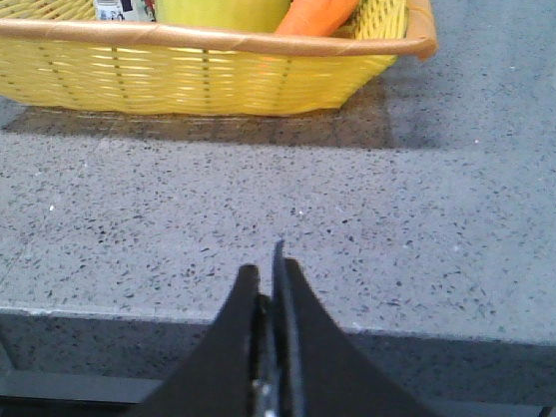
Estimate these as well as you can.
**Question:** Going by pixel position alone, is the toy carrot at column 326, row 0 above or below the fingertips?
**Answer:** The toy carrot at column 326, row 0 appears above the fingertips in the camera image.

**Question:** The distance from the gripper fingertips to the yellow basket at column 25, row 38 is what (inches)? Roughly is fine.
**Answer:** roughly 8in

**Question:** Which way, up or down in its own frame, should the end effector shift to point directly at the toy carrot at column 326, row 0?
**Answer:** You'd move up.

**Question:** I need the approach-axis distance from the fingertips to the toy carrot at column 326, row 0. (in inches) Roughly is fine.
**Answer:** Approximately 10in.

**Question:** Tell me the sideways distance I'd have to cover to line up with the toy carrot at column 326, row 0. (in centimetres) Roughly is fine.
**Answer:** Close to 4cm right.

